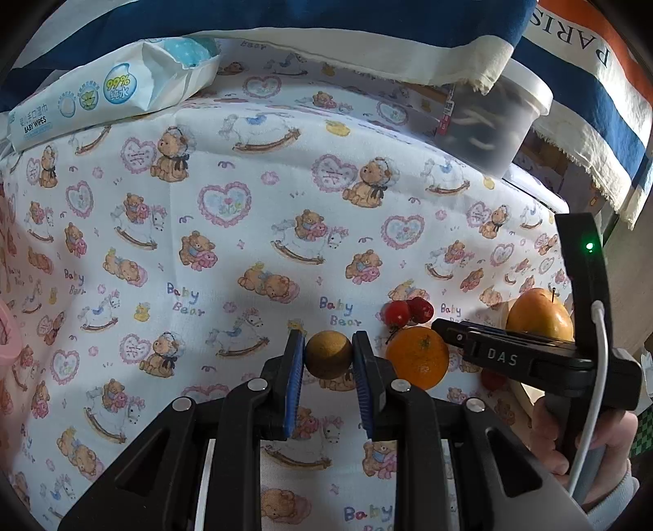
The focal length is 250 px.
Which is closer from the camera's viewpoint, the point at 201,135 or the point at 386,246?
the point at 201,135

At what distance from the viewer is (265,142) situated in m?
0.130

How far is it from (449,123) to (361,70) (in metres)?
0.090

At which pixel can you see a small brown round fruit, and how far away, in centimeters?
[327, 354], 10.8 centimeters

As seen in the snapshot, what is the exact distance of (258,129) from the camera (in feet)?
0.409

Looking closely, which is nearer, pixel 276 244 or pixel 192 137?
pixel 192 137

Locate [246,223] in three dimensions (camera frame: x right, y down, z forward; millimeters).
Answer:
(-54, -34, 164)

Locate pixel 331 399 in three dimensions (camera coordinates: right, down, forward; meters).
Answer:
(0.004, 0.087, 0.156)

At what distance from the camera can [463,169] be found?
0.159 m

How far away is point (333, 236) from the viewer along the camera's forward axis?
18.1cm

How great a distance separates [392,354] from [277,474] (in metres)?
0.112

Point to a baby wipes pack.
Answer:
[110, 98]

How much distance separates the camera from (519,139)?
0.148 m

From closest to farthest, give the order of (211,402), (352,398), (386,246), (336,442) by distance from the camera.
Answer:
(211,402), (336,442), (352,398), (386,246)

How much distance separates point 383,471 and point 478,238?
0.675ft

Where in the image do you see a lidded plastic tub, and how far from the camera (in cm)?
(490, 123), 14.3 cm

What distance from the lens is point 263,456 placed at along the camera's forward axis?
0.382 feet

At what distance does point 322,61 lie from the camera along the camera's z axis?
0.531 ft

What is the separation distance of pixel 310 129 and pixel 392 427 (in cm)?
15.1

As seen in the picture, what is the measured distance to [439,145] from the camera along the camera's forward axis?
0.186m
